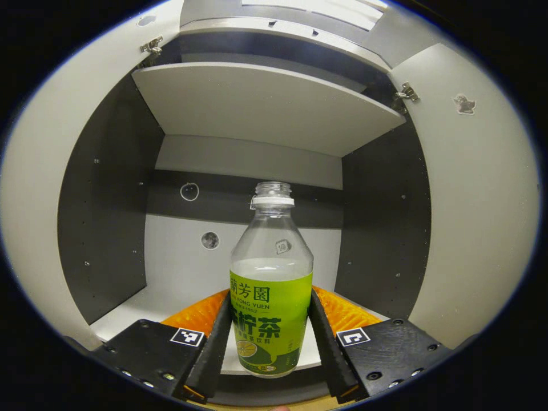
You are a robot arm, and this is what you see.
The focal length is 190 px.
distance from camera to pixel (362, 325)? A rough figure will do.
7 cm
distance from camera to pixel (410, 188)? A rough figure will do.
25 cm
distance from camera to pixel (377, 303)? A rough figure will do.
27 cm
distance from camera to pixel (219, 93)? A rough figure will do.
24 cm
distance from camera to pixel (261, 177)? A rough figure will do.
40 cm
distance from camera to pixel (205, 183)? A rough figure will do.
37 cm
